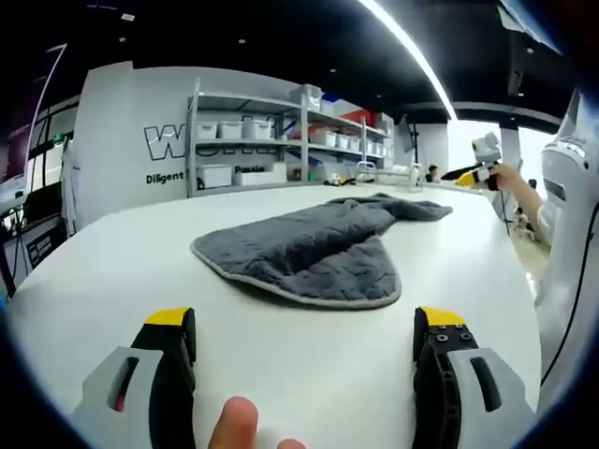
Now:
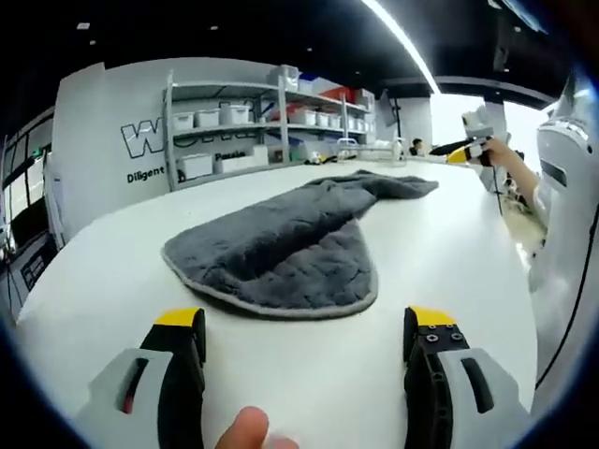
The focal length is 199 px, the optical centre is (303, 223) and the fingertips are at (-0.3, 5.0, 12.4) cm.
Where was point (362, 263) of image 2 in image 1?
[387, 267]
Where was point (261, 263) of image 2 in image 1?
[299, 262]
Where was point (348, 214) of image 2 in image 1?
[371, 230]
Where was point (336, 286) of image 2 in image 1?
[366, 284]
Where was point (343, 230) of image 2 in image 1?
[368, 243]
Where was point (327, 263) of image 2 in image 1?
[356, 266]
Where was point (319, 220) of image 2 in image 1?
[348, 231]
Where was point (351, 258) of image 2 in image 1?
[377, 263]
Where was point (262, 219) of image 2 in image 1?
[291, 228]
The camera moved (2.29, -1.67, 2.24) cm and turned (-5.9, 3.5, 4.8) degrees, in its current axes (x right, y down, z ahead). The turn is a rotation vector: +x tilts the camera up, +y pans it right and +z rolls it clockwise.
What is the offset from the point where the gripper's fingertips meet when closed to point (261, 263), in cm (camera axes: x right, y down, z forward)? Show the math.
In image 1: (299, 262)
Lens distortion: small
Without the rotation = (299, 262) rotated by (5.9, -3.5, -4.8) degrees = (289, 242)
Disparity in x = 289 − 261 = 28 px
Pixels from centre = 289 − 303 = -14 px
Depth = (focal length × move right − pixels from centre × move ahead) ÷ disparity = (199 × 2.29 − (-14) × 2.24) ÷ 28 = (455.71 − (-31.36)) ÷ 28 = 487.07 ÷ 28 = 17.4 cm
Right of the camera ≈ -3.8 cm
Down from the camera ≈ 3.6 cm
Offset = (right, down, depth) − fingertips = (-3.8, 3.6, 17.4) − (-0.3, 5.0, 12.4) = (-3.5, -1.4, 5.0) cm
If I closed now, would that point be between the fingertips? no
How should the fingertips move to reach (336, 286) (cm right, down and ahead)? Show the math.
In image 1: (366, 284)
Lens distortion: small
Without the rotation = (366, 284) rotated by (5.9, -3.5, -4.8) degrees = (355, 257)
Disparity in y = 257 − 286 = -29 px
Pixels from centre = 257 − 223 = 34 px
Depth = (focal length × move down − pixels from centre × move ahead) ÷ disparity = (199 × (-1.67) − 34 × 2.24) ÷ (-29) = (-332.33 − 76.16) ÷ (-29) = -408.49 ÷ (-29) = 14.1 cm
Right of the camera ≈ 2.5 cm
Down from the camera ≈ 4.7 cm
Offset = (right, down, depth) − fingertips = (2.5, 4.7, 14.1) − (-0.3, 5.0, 12.4) = (2.8, -0.3, 1.7) cm
If I closed now, would that point be between the fingertips? no
